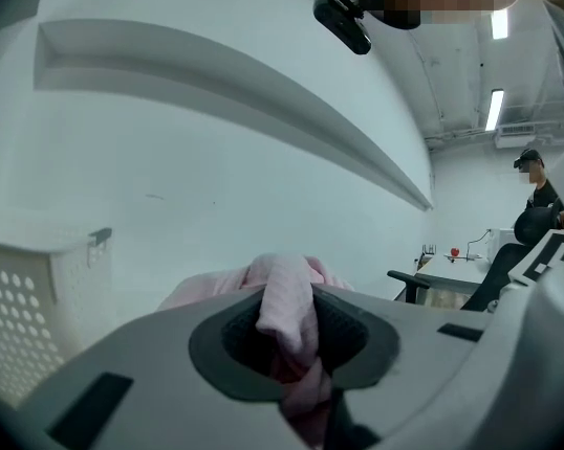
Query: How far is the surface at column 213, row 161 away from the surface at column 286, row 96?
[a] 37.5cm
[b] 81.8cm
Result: [a] 37.5cm
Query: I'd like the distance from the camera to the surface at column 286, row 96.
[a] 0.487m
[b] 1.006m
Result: [a] 0.487m
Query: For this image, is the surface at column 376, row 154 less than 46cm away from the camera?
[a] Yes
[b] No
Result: [b] No
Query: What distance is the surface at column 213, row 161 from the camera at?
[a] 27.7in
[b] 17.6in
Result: [b] 17.6in
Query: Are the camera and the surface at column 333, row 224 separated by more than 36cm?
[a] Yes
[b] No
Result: [a] Yes
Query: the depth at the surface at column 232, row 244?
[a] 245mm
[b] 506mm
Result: [b] 506mm
